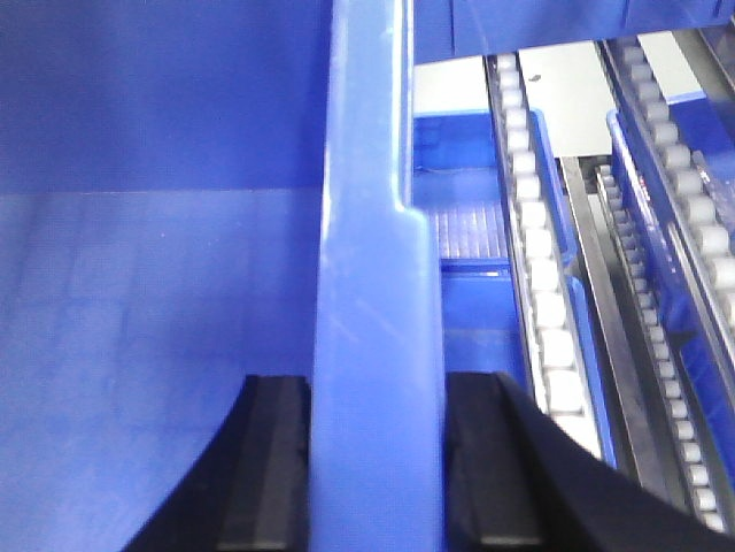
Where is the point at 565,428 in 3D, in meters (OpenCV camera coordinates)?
(0.133, 0.113, 0.375)

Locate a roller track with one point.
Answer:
(539,301)

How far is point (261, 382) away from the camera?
107 mm

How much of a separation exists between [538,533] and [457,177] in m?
1.198

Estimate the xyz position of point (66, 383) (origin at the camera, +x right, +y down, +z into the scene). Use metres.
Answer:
(-0.144, 0.062, 0.277)

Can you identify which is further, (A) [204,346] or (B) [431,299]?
(A) [204,346]

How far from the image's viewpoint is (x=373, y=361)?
9.6cm

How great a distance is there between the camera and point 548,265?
475mm

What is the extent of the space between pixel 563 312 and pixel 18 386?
1.198 feet

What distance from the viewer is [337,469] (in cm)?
9.0

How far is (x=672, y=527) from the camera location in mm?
64

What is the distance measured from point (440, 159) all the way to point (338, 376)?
1197 millimetres

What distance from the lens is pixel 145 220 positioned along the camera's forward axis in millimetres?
308

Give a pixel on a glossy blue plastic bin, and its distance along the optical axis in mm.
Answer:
(368, 230), 106 mm

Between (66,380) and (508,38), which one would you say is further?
(508,38)

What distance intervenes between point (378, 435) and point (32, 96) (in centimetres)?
23.3

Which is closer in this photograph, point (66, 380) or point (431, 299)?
point (431, 299)

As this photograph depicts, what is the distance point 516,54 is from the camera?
0.654 meters

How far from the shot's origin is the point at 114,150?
0.280 m
